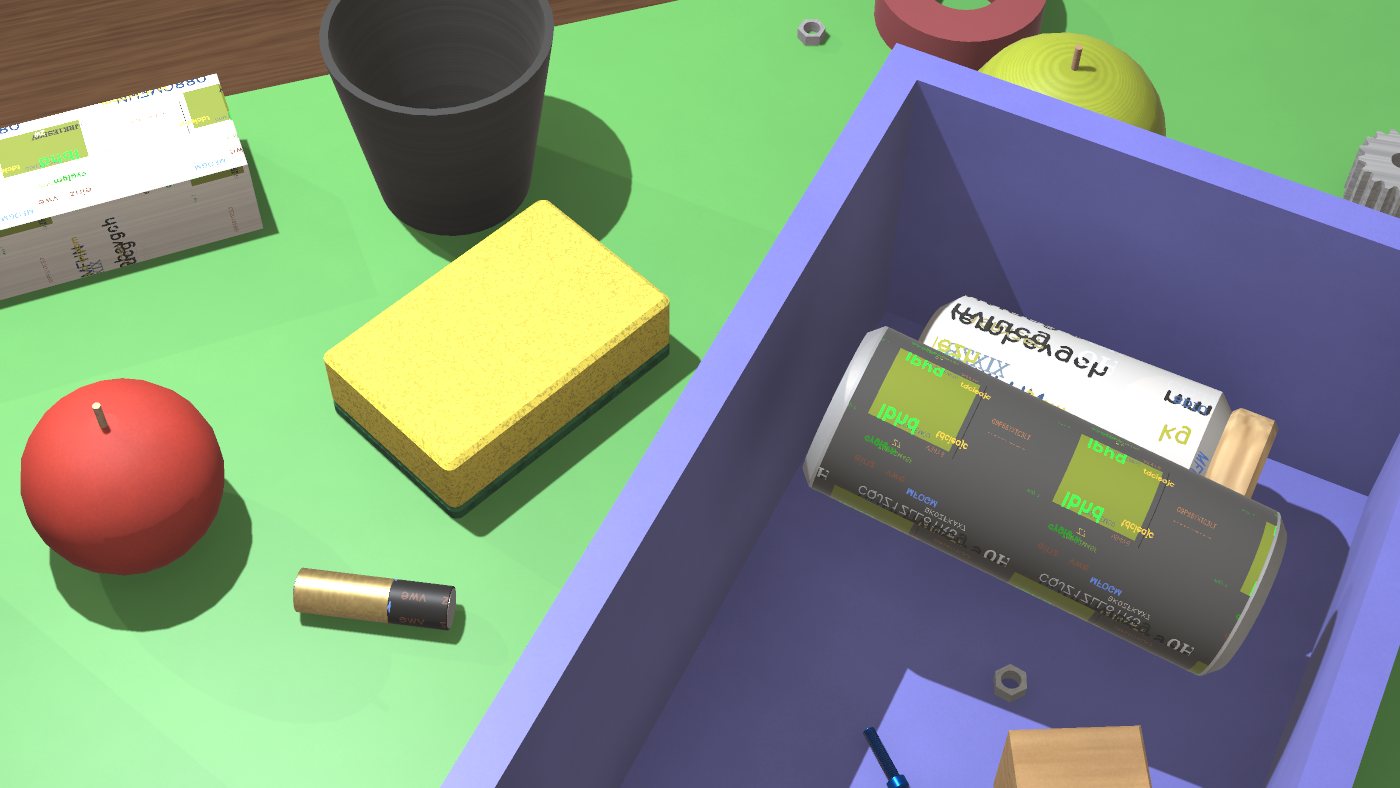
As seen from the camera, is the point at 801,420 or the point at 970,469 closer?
the point at 970,469

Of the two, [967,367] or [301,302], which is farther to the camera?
[301,302]

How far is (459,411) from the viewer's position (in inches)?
26.96

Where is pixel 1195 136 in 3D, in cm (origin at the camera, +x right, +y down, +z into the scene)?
(19.0, -9.9, 80.3)

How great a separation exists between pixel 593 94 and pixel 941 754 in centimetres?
30.4

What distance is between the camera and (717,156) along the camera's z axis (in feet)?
2.60

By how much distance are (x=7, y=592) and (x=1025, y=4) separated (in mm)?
434

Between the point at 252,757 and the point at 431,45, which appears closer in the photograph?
the point at 252,757

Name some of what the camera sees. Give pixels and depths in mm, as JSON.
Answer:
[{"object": "battery", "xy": [374, 599], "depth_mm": 665}]

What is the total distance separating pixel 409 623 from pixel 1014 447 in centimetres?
20.4

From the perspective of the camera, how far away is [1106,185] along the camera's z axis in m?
0.65

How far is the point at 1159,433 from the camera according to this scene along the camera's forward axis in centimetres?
64.0

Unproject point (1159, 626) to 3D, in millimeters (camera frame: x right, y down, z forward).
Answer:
(130, 66, 594)

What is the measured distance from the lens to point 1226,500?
0.60 m

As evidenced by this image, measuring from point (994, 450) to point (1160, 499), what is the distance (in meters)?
0.05

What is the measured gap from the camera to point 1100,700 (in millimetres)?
658

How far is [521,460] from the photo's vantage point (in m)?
0.70

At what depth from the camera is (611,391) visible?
723mm
